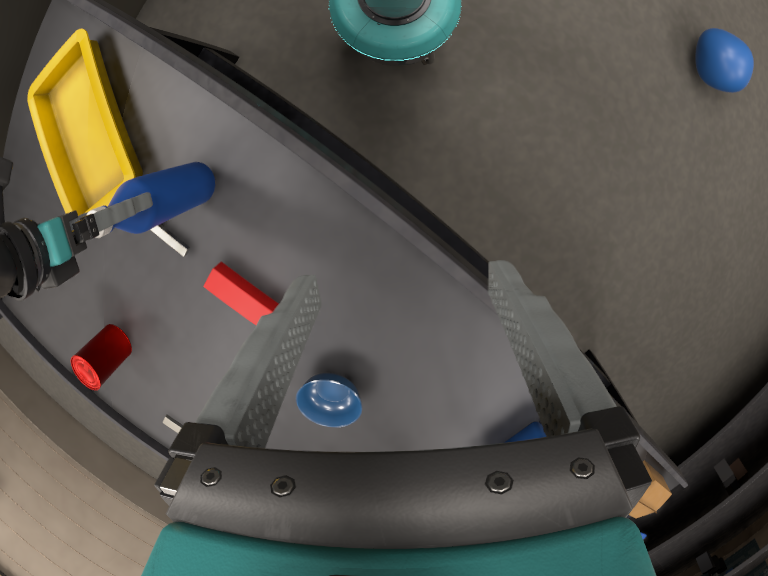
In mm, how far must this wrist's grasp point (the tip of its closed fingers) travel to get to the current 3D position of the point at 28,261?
297

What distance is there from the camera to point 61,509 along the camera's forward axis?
1646mm

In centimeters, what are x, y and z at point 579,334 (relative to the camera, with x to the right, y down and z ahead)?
(96.7, 23.0, 157.9)

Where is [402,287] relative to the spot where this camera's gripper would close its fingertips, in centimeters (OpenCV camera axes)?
(2.1, 0.1, 40.4)

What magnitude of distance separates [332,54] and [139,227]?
109.7cm

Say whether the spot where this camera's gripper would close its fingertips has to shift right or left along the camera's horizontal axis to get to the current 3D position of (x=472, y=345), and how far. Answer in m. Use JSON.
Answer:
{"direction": "right", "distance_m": 0.148}

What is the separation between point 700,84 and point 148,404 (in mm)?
2414

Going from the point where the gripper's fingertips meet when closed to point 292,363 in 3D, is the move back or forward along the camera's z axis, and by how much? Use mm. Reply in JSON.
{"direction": "back", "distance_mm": 41}

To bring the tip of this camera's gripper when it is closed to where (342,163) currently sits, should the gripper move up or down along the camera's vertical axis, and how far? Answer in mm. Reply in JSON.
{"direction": "up", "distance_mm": 184}

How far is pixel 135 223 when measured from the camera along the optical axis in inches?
13.51

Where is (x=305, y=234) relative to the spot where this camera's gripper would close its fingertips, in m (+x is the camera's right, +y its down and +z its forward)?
(-0.130, -0.081, 0.372)

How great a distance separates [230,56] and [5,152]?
0.863m

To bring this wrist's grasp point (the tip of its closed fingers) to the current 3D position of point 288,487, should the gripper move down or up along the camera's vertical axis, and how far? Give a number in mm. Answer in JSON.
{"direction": "down", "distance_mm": 37}

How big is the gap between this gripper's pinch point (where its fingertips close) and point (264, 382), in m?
0.086

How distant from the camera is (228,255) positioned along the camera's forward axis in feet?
1.845

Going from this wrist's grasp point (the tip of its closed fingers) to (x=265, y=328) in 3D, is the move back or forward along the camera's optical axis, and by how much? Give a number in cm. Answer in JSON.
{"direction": "back", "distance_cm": 4.3}

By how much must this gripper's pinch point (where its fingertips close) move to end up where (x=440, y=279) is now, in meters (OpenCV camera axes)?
(0.081, -0.011, 0.394)

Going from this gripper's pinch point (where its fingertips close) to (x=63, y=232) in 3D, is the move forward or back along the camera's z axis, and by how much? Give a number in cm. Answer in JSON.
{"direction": "forward", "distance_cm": 5.2}

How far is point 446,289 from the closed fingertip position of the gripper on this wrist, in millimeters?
412

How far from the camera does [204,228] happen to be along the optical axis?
1.780 ft
